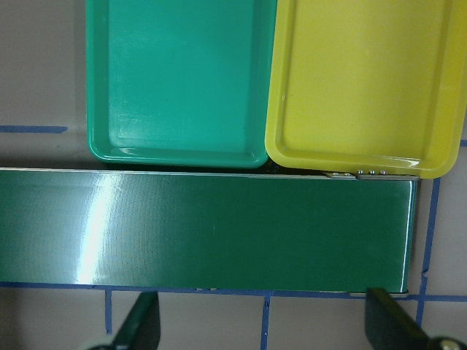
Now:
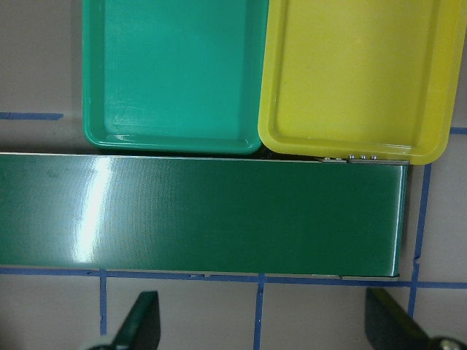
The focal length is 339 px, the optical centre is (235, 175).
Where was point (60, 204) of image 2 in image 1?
[64, 220]
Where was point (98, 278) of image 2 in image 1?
[103, 291]
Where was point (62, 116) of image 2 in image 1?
[66, 129]
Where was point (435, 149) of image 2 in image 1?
[445, 162]
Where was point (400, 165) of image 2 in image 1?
[409, 181]
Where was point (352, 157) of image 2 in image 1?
[360, 173]
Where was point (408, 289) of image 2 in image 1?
[416, 302]
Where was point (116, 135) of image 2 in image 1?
[121, 149]
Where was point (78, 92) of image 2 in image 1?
[82, 105]
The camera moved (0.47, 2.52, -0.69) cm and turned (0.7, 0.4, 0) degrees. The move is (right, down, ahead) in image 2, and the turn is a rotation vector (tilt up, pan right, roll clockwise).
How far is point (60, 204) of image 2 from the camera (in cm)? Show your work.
In image 1: (64, 220)
Lens distortion: small
Without the rotation = (64, 220) rotated by (-0.7, -0.4, 0) degrees = (61, 224)
Disparity in y = 224 - 204 = 20 px
Pixels from centre = 224 - 175 = 49 px
Depth = (focal length × move down - pixels from centre × move ahead) / disparity = (339 × 2.52 - 49 × (-0.69)) / 20 = (854.28 - (-33.81)) / 20 = 888.09 / 20 = 44.4 cm
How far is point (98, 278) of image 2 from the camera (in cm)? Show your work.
In image 1: (103, 291)
Lens distortion: small
Without the rotation = (103, 291) rotated by (-0.7, -0.4, 0) degrees = (100, 296)
Disparity in y = 296 - 278 = 18 px
Pixels from centre = 296 - 175 = 121 px
Depth = (focal length × move down - pixels from centre × move ahead) / disparity = (339 × 2.52 - 121 × (-0.69)) / 18 = (854.28 - (-83.49)) / 18 = 937.77 / 18 = 52.1 cm
